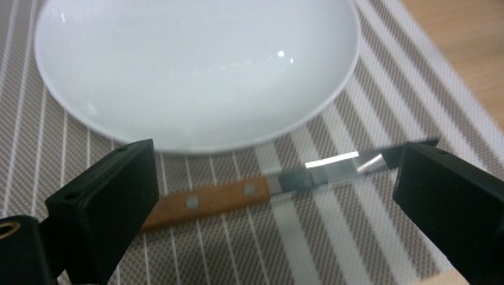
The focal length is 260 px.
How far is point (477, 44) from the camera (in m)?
0.190
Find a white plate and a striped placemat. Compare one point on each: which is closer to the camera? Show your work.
White plate: pixel (190, 65), depth ≈ 16.7 cm
Striped placemat: pixel (333, 236), depth ≈ 12.5 cm
Depths: 12.5 < 16.7
Closer: striped placemat
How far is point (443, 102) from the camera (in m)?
0.164
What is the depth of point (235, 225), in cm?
12.6
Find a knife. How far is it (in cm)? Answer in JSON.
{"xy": [249, 190], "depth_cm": 12.3}
